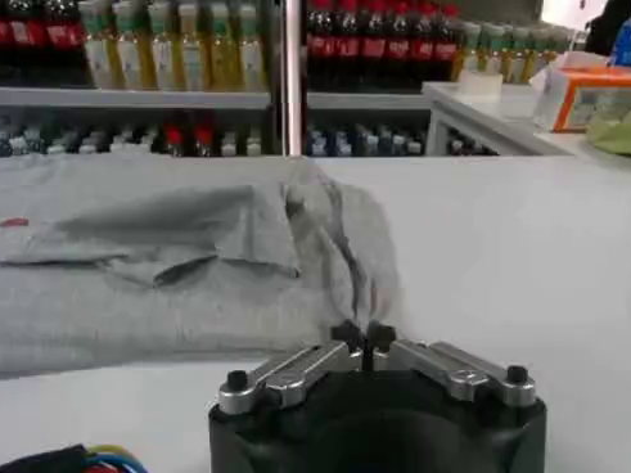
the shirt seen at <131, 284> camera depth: 0.27 meters
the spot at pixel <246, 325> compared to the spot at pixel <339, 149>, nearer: the spot at pixel <246, 325>
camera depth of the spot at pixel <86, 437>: 0.18 meters
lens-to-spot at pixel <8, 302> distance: 0.25 meters
